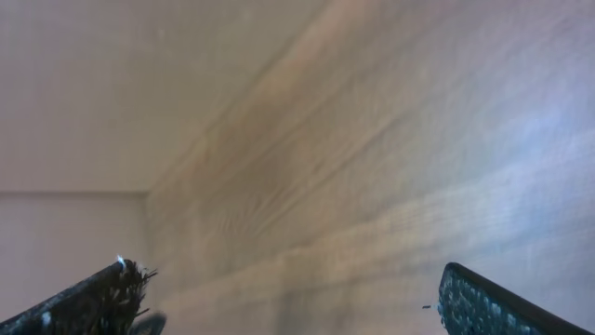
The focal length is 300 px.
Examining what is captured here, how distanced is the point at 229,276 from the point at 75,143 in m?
0.484

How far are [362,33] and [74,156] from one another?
75.0 cm

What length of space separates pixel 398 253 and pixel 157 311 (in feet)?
3.016

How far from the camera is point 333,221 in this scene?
0.502 meters

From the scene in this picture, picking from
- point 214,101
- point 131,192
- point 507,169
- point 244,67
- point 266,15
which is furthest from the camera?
point 131,192

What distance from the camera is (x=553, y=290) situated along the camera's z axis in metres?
0.303

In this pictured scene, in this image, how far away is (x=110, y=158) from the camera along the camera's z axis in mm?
818

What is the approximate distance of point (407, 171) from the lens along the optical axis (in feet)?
1.365

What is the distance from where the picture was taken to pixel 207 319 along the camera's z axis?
0.775m

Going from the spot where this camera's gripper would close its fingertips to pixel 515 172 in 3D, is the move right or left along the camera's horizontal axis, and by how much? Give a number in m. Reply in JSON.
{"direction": "right", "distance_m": 0.243}

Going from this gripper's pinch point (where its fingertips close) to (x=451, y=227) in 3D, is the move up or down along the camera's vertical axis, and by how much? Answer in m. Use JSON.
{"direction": "down", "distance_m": 0.042}

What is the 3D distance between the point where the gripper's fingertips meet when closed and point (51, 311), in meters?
0.060

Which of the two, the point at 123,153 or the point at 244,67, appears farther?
the point at 123,153

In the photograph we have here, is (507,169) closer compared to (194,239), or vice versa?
(507,169)

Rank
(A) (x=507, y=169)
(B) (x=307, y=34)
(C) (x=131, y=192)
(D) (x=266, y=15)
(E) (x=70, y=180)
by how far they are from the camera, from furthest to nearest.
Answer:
(C) (x=131, y=192), (E) (x=70, y=180), (B) (x=307, y=34), (D) (x=266, y=15), (A) (x=507, y=169)

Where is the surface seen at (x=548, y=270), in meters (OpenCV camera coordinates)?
(0.261, 0.107, 0.306)

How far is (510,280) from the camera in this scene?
1.076 feet

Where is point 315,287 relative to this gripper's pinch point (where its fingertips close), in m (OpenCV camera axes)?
(0.036, 0.175, 0.428)

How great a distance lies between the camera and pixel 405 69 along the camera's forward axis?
42.3 centimetres

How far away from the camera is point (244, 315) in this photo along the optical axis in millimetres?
663

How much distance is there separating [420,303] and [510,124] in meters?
0.248

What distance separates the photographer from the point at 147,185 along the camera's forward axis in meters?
1.048

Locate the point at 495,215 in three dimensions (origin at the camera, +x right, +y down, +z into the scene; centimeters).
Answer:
(22.9, 5.6, 34.1)

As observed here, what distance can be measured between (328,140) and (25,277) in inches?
36.84

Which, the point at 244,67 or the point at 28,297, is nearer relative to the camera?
the point at 244,67

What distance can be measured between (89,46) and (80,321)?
1.817 ft

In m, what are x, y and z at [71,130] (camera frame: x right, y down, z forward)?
(-0.498, -0.078, 0.665)
